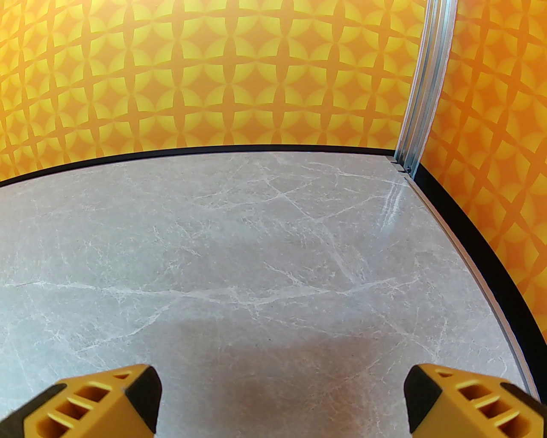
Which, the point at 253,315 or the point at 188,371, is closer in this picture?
the point at 188,371

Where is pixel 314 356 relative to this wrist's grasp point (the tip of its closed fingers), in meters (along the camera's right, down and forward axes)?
(0.024, 0.036, 0.101)

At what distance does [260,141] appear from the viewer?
1.451 feet

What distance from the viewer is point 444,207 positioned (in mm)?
368

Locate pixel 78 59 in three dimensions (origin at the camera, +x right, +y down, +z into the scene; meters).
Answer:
(-0.305, -0.271, 0.282)

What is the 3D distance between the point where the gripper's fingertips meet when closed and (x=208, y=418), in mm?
102

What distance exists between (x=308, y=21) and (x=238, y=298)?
0.372 metres

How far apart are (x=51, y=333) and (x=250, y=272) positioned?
19.3 centimetres

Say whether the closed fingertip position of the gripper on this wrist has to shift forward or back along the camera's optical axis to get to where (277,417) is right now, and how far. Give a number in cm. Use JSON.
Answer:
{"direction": "forward", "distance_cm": 6.6}

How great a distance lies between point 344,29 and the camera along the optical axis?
12.83 inches

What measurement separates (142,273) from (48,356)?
4.77 inches

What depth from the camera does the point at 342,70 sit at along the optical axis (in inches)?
14.69

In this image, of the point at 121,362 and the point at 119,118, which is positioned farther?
the point at 119,118

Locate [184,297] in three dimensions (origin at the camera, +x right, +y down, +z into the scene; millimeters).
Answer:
(-74, 49, 219)

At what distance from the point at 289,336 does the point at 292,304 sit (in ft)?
0.096

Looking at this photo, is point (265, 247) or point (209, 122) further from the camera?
point (209, 122)

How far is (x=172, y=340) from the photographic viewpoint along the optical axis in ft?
0.627

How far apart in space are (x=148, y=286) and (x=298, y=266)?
5.18 inches

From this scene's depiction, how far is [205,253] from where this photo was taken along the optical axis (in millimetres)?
256

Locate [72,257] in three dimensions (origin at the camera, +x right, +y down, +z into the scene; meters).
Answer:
(-0.212, 0.022, 0.236)

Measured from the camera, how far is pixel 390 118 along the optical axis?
1.429ft

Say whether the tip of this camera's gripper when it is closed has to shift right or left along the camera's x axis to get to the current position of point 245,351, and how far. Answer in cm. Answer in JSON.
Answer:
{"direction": "left", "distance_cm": 2.4}

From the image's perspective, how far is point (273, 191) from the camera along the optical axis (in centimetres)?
33.5

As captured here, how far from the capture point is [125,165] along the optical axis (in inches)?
14.57

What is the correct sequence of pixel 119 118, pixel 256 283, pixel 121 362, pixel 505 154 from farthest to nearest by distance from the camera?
pixel 119 118 → pixel 505 154 → pixel 256 283 → pixel 121 362

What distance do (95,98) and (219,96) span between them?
0.674 ft

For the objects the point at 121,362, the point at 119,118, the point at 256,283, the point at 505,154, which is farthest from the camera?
the point at 119,118
